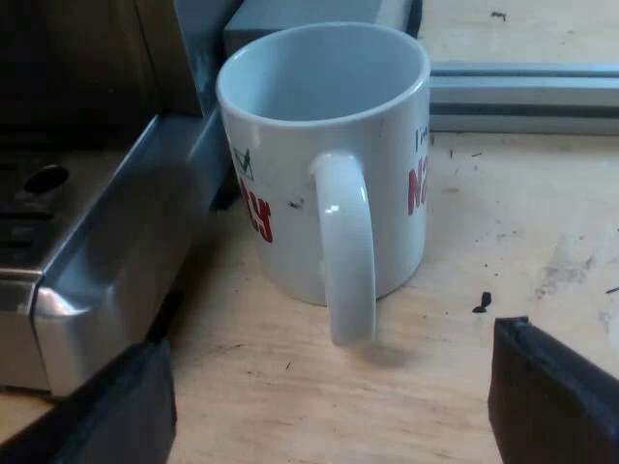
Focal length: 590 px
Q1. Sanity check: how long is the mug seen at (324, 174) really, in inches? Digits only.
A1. 4.7

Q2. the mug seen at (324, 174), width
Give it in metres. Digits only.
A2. 0.075

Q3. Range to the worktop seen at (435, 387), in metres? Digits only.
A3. 0.224

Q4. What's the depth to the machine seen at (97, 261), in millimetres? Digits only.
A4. 217

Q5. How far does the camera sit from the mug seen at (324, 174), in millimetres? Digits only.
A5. 196

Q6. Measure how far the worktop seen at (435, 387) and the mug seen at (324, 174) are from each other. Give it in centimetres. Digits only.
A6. 9.2

